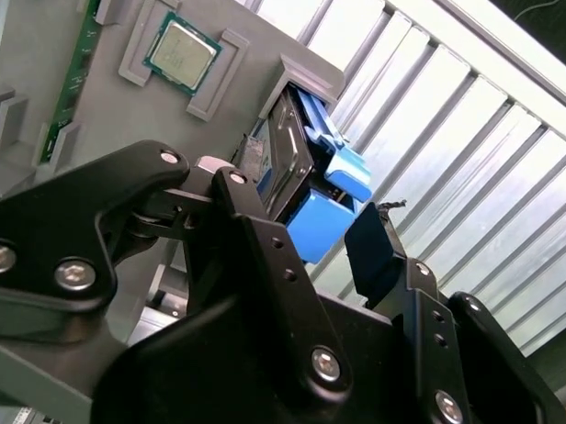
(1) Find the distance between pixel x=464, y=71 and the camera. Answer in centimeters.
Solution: 25.9cm
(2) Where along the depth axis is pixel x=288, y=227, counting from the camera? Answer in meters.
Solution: 0.132m
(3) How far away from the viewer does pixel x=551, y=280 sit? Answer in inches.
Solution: 14.3in
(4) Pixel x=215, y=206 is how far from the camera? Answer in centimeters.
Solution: 10.8cm
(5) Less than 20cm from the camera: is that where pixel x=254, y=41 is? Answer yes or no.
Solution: no
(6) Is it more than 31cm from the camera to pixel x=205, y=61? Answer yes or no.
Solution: no
